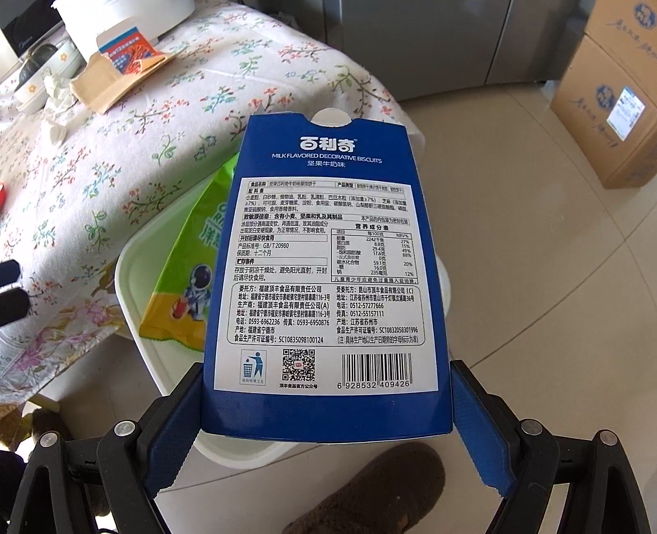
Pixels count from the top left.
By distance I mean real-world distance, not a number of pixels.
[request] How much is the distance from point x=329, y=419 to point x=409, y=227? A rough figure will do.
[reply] About 91 mm.
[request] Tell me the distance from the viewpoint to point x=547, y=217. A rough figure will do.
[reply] About 546 mm.
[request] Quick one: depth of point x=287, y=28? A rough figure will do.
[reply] About 271 mm.
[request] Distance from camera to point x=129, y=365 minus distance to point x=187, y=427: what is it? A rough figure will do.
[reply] About 380 mm.
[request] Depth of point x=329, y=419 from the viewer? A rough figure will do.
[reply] About 98 mm.
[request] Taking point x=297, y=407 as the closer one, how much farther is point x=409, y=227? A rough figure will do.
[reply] About 32 mm.
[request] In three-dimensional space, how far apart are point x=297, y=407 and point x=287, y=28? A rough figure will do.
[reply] About 406 mm.
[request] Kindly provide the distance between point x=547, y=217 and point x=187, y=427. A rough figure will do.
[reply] About 772 mm.
